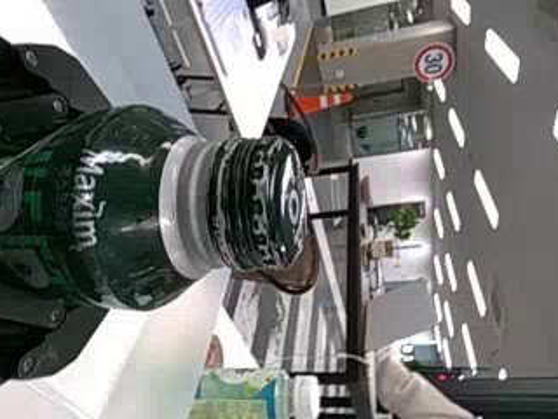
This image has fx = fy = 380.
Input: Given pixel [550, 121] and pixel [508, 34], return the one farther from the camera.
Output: Probably pixel [508, 34].
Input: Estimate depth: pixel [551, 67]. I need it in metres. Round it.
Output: Close to 3.6 meters.
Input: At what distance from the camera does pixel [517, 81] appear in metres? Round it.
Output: I'd say 4.4 meters.
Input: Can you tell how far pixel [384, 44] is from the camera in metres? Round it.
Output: That's 7.8 meters.
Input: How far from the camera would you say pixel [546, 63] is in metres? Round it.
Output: It's roughly 3.7 meters from the lens.
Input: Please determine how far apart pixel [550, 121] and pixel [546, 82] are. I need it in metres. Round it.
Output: approx 0.4 meters
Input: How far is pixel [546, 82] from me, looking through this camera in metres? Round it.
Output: Looks like 3.7 meters.
